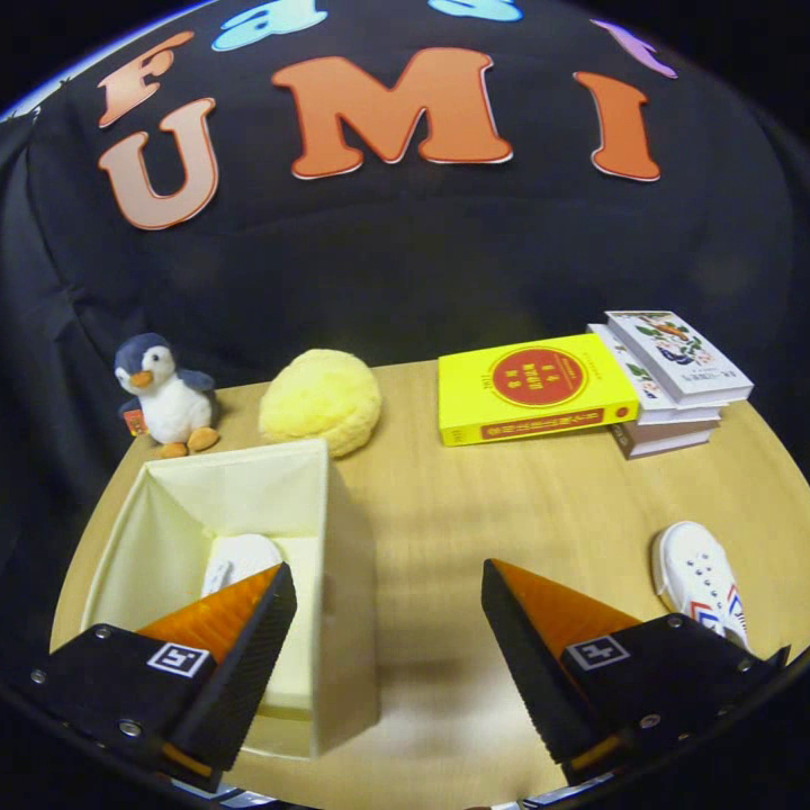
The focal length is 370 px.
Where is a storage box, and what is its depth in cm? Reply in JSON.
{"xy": [264, 491], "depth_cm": 31.5}
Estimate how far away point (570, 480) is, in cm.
39.8
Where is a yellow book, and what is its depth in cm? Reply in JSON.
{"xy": [545, 386], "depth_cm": 45.6}
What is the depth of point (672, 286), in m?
0.53
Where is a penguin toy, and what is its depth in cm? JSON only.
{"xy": [170, 389], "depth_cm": 52.1}
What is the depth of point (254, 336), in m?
0.74
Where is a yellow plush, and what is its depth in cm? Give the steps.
Position in the image: (324, 397)
Edges: (269, 387), (379, 414)
Size in the image = √((379 - 269)² + (414 - 387)²) = 113 px
Physical size ≈ 14.5 cm
Depth = focal length × physical size / size in the image = 370 × 14.5 / 113 = 47.5 cm
